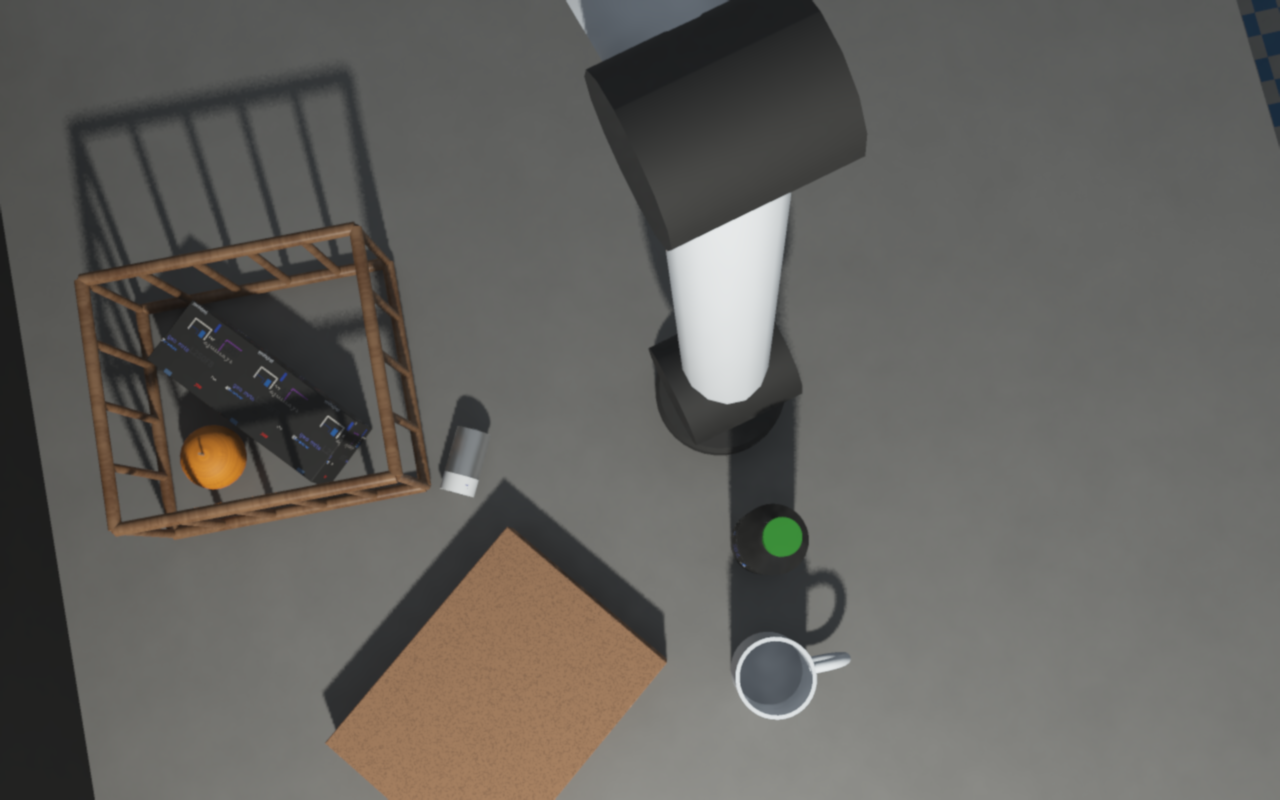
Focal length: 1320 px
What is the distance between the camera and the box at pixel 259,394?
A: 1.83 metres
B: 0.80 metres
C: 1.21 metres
C
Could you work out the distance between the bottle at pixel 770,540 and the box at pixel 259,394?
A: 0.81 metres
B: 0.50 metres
B
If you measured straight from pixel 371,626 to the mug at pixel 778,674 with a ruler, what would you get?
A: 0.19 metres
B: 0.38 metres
B
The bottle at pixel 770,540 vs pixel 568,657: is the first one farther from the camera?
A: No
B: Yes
A
